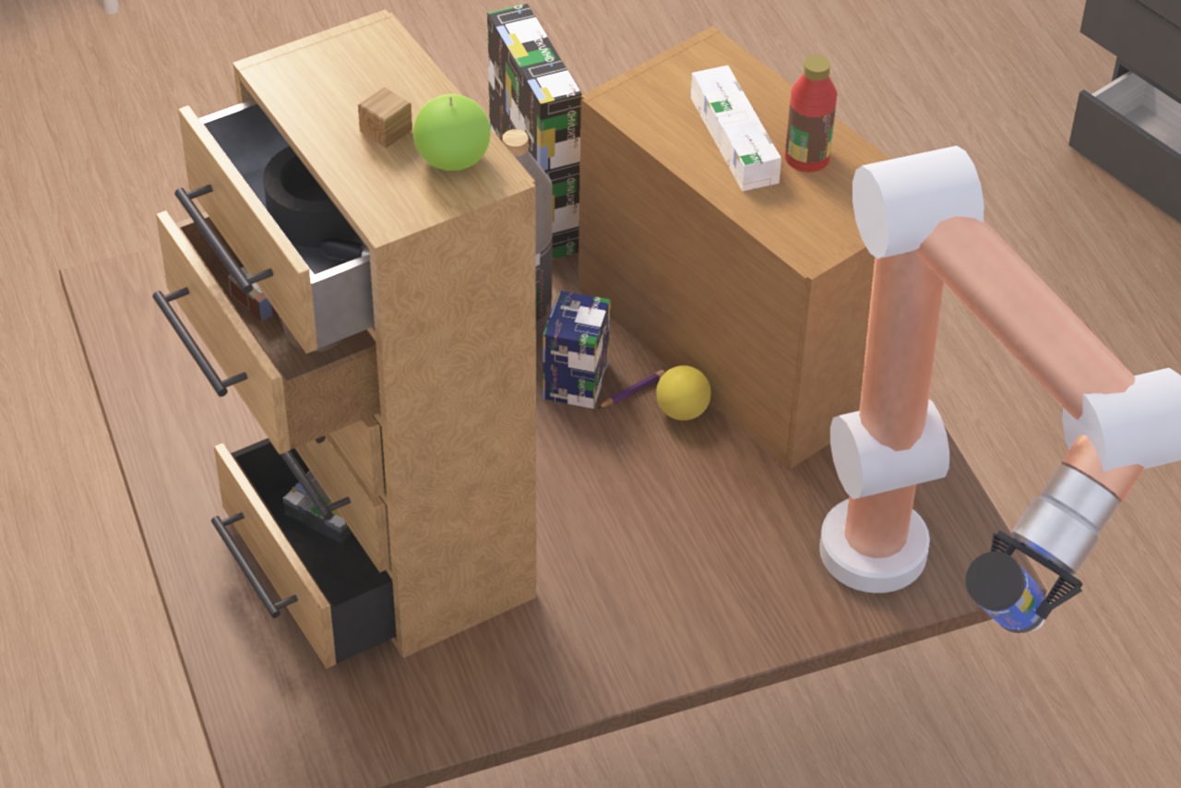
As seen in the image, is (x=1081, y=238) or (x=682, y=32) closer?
(x=1081, y=238)

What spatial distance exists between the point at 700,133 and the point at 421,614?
660mm

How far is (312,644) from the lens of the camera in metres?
2.774

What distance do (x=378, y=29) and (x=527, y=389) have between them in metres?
0.401

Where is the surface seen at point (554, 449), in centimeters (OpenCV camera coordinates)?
(-4.3, 6.8, 300.4)

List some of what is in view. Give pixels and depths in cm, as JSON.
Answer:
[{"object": "bottle", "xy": [1005, 591], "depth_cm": 241.7}, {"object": "cube", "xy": [385, 117], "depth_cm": 239.1}]

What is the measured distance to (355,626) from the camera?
273.7 cm

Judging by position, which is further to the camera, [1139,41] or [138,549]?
[1139,41]

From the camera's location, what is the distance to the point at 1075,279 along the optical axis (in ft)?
14.285

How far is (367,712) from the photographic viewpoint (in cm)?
273.6

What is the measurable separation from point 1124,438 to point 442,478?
2.308ft

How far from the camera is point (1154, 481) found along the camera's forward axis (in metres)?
4.036

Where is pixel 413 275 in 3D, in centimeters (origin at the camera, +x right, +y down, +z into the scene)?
(-16.9, -11.4, 237.4)

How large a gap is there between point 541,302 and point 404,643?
0.521 meters

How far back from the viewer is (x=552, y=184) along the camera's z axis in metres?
3.131

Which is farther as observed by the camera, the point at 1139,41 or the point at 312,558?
the point at 1139,41

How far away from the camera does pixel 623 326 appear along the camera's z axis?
10.315 feet

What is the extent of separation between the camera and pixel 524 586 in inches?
111.10
